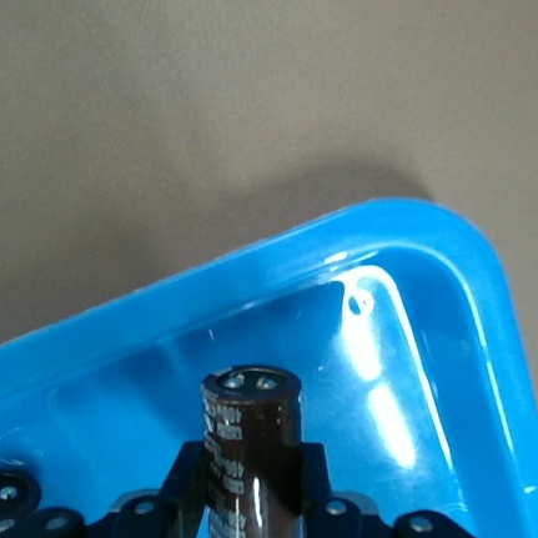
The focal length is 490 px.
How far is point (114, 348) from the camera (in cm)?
13.3
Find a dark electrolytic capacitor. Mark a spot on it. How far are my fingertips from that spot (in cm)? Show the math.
Where the fingertips would meet: pixel (252, 487), depth ≈ 16.4 cm
Dark electrolytic capacitor: pixel (251, 402), depth ≈ 13.3 cm
Forward = object depth − fingertip depth = 13.3 − 16.4 = -3.1 cm
Right of the fingertips ≈ 0.2 cm
Down from the fingertips ≈ -3.5 cm
Straight-line distance = √(forward² + right² + down²) = √((-3.1)² + 0.2² + (-3.5)²) = 4.7 cm
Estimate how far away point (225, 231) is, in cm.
15.9
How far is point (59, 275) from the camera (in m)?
0.159
